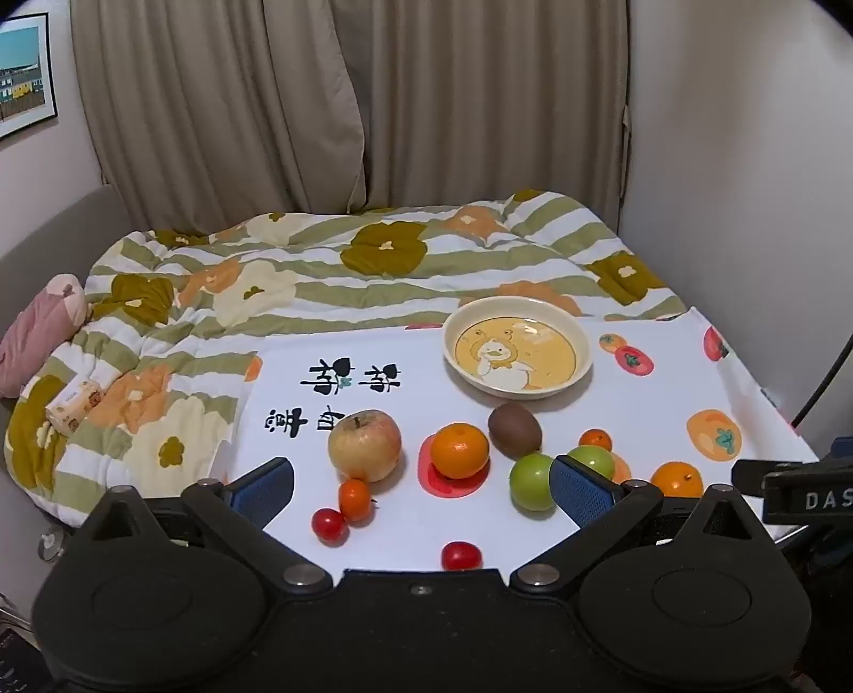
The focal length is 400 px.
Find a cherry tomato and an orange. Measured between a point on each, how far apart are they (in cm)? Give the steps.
Cherry tomato: pixel (460, 554), depth ≈ 30.9 cm
Orange: pixel (460, 446), depth ≈ 37.3 cm
Offset in the image plane ≈ 8.3 cm
Depth offset = 37.3 - 30.9 = 6.4 cm
Total distance = √(offset in the image plane² + depth offset²) = √(8.3² + 6.4²) = 10.5 cm
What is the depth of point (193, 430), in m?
0.700
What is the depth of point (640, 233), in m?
1.316
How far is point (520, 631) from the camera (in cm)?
4.7
